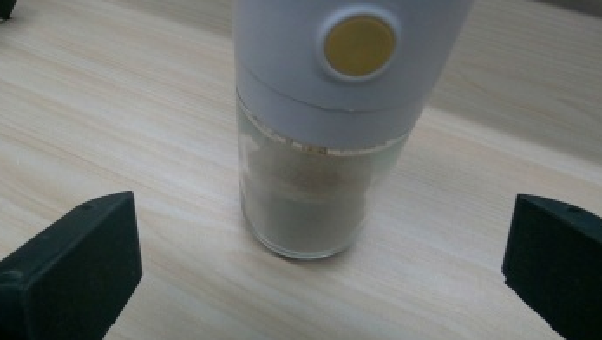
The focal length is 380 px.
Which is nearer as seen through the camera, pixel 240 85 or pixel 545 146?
pixel 240 85

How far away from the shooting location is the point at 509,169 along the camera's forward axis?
8.41 inches

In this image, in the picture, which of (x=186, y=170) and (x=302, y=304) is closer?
(x=302, y=304)

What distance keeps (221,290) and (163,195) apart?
5.6cm

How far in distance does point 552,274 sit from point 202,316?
11.7 cm

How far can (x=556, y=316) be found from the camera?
8.1 centimetres

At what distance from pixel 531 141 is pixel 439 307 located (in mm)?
130

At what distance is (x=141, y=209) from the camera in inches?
6.75

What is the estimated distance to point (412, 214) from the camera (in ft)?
0.613

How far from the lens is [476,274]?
6.70 inches

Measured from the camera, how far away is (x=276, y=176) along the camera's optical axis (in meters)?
0.120

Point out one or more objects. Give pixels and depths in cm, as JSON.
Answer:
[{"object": "grinder", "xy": [335, 101], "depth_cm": 8.9}]

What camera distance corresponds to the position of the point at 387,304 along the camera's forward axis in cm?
15.7

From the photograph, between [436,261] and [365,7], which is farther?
[436,261]

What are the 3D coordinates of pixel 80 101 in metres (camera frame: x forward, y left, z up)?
(0.210, 0.126, 0.039)

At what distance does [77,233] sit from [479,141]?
8.54 inches

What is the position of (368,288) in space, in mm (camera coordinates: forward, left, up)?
(160, -29, -50)

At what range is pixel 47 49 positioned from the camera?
0.774 ft
